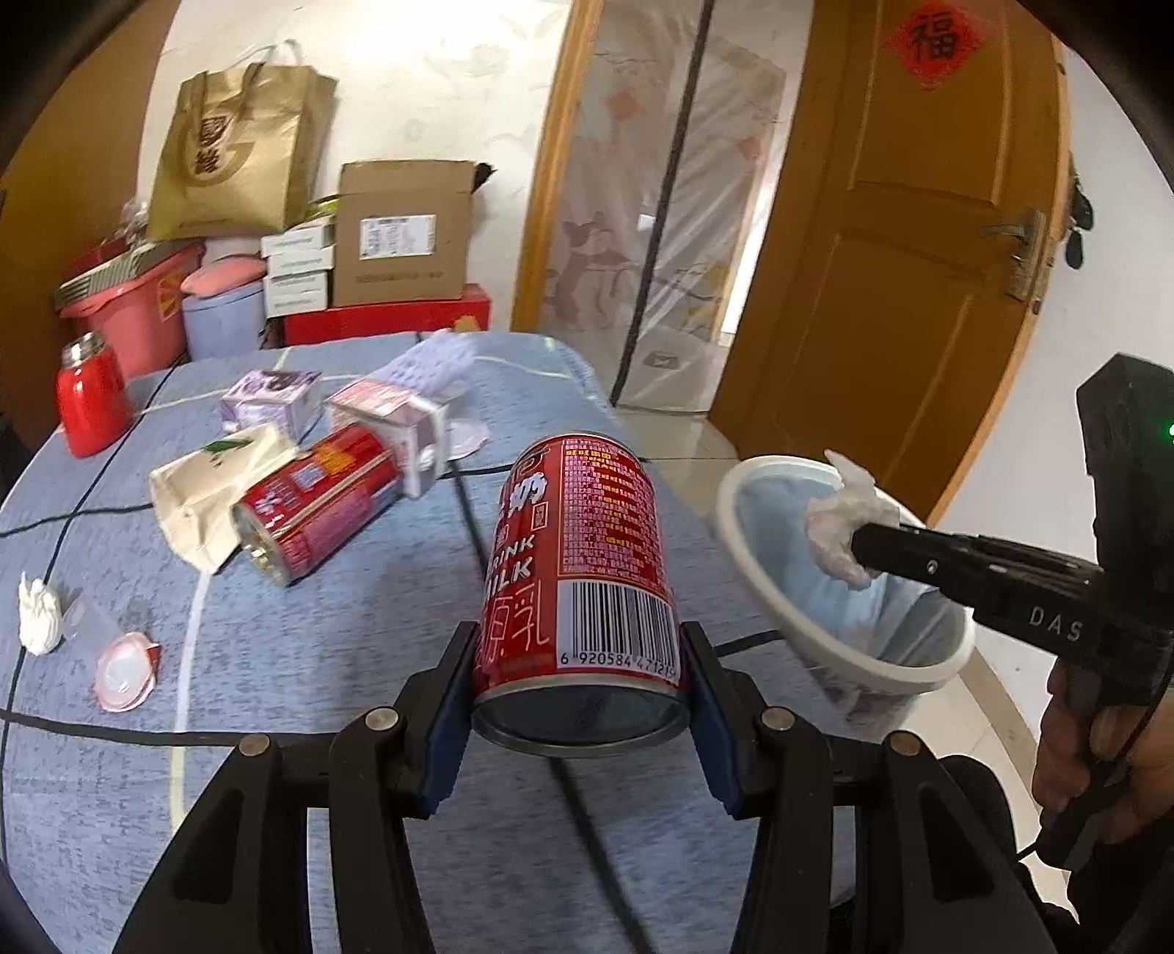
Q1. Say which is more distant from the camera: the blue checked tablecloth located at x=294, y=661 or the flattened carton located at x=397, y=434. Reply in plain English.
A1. The flattened carton, I'd say.

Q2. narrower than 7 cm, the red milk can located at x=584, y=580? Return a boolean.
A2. true

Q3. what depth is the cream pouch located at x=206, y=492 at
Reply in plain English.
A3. Its depth is about 19 cm.

